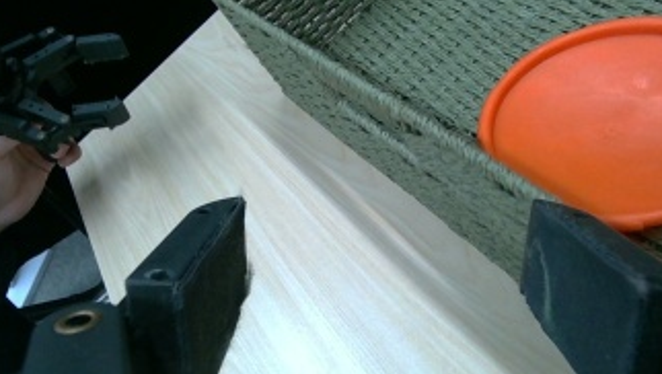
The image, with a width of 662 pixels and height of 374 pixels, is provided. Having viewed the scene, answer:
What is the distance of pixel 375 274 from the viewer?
11.74 inches

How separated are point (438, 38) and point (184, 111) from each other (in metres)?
0.29

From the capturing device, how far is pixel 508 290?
254 millimetres

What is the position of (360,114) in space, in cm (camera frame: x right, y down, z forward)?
(1.8, -4.4, 27.0)

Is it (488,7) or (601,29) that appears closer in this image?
(601,29)

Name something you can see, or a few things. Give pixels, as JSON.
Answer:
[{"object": "woven wall", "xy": [399, 140]}]

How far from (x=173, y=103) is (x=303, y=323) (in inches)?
13.40

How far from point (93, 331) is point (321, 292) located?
255mm

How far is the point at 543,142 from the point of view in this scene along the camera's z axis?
0.27 meters

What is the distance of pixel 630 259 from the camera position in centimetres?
7.1

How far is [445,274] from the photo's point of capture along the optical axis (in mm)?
276

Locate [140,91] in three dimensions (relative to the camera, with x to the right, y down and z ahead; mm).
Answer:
(-247, -125, 588)

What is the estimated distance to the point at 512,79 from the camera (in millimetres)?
297

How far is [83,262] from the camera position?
64.35 inches

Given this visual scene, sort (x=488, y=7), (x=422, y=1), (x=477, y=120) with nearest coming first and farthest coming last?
(x=477, y=120) < (x=488, y=7) < (x=422, y=1)

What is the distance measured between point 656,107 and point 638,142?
25mm

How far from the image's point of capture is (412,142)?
0.707 feet

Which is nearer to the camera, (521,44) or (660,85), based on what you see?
(660,85)
